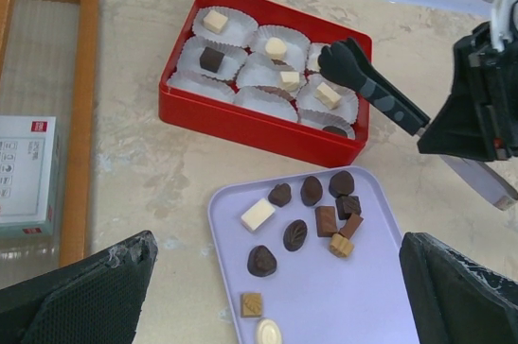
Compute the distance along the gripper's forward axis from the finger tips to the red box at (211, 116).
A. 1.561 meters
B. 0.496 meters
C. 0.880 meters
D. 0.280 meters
D
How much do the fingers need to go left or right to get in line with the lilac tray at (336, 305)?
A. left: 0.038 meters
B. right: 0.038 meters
B
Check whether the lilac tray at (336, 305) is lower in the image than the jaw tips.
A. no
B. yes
B
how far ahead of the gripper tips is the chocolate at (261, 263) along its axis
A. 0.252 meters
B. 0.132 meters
B
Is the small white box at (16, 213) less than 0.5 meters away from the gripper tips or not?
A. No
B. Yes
B
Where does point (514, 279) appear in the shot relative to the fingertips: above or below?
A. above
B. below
B
